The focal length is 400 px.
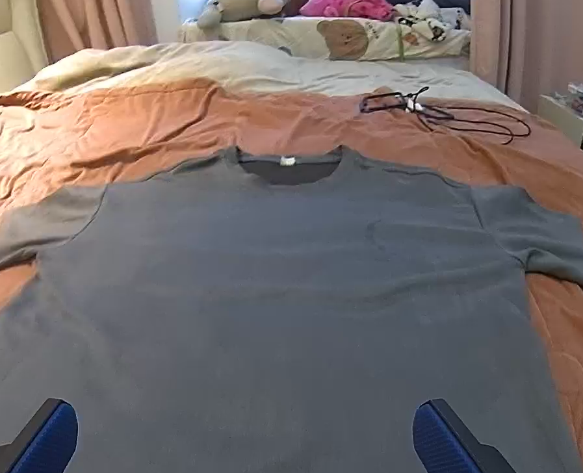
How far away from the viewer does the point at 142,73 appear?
107.3 centimetres

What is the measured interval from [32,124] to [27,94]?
0.129 meters

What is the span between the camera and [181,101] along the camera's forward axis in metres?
0.960

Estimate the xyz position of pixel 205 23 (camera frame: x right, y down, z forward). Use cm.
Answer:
(-31.2, -85.3, 147.5)

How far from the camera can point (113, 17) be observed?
4.474ft

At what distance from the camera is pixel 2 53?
1223mm

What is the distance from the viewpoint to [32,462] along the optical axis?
2.82 inches

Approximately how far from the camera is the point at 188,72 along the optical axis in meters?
1.052

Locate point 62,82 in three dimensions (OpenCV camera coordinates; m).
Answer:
(-0.677, -0.494, 1.077)

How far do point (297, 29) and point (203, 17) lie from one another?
14.67 inches

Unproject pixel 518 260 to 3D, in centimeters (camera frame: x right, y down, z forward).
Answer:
(24.9, 1.9, 41.0)

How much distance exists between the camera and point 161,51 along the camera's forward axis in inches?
47.61

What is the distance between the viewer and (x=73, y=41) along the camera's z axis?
139.0 centimetres

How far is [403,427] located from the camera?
0.265m
